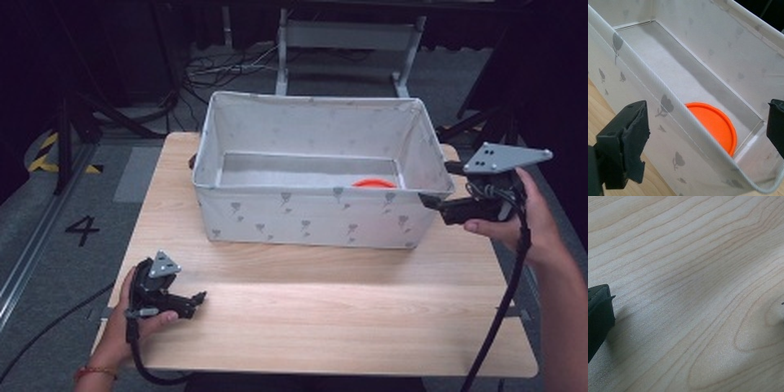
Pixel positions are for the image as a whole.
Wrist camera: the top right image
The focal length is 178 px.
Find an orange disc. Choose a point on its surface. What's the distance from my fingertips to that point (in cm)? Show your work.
Where the fingertips would meet: pixel (707, 108), depth ≈ 11.2 cm
Orange disc: pixel (713, 126), depth ≈ 39.1 cm
Ahead = object depth − fingertip depth = 39.1 − 11.2 = 27.9 cm
Right of the fingertips ≈ 3.4 cm
Down from the fingertips ≈ 5.6 cm
Straight-line distance = √(ahead² + right² + down²) = √(27.9² + 3.4² + 5.6²) = 28.7 cm
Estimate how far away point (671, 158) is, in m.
0.232
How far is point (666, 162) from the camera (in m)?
0.254
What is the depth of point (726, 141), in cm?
37.5
